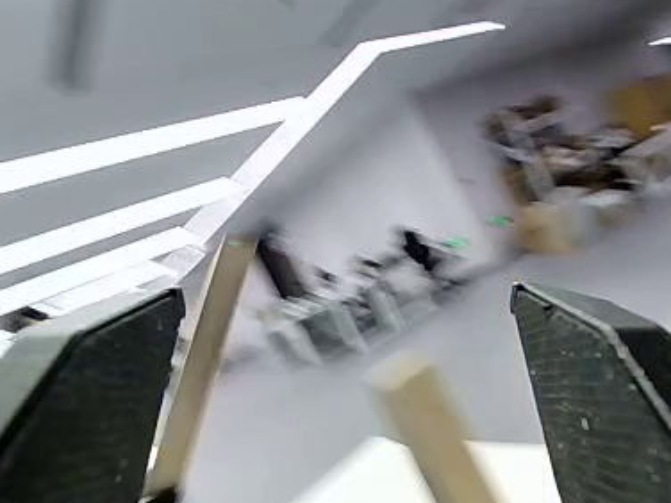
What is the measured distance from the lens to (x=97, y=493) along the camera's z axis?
0.071 m

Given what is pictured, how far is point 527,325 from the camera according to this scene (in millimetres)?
95

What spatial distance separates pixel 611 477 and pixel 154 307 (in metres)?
0.070

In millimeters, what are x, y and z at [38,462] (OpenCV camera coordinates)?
(-34, 24, 61)

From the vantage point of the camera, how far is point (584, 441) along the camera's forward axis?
76mm

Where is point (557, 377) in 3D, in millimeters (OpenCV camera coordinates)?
(34, 20, 84)

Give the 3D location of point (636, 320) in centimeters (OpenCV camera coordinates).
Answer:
(4.0, 0.9, 7.3)

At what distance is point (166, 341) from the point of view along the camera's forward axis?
0.302 ft

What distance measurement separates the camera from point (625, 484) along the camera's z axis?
0.065 m

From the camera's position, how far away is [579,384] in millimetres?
76

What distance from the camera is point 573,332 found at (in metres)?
0.078

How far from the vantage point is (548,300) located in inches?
3.42

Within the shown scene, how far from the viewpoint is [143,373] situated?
84 mm
